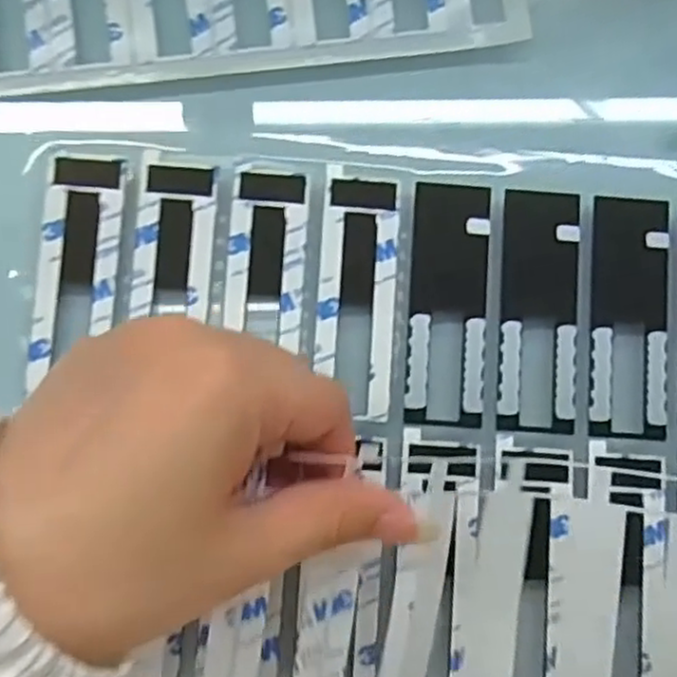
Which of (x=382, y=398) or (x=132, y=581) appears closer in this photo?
(x=132, y=581)

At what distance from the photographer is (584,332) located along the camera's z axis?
0.849ft

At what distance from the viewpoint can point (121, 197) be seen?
24.7 cm

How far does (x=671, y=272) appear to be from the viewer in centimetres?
26.5

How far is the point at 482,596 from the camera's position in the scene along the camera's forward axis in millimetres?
243

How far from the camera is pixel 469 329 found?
255mm

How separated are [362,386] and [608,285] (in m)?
0.096

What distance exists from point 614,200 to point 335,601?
17.2cm

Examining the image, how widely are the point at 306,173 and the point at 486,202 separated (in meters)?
0.066

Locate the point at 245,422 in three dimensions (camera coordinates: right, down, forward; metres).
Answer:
(-0.022, 0.020, 0.169)

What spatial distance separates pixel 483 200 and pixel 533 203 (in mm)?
19

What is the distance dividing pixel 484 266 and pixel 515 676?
0.139 metres

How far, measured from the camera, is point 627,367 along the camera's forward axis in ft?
0.848

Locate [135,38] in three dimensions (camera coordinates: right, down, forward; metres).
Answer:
(-0.074, -0.109, 0.254)

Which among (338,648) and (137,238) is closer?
(338,648)

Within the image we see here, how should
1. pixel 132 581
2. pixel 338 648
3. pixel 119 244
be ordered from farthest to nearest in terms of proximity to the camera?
pixel 119 244 → pixel 338 648 → pixel 132 581

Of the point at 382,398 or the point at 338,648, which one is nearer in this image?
the point at 338,648

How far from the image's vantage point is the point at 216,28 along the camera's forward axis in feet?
0.841

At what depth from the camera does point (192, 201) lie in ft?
0.819

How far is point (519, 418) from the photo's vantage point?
25.3 centimetres

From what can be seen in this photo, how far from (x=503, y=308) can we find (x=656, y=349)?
5.7 cm

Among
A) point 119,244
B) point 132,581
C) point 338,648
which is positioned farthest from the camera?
point 119,244

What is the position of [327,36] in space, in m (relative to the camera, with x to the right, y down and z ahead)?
(-0.004, -0.111, 0.261)
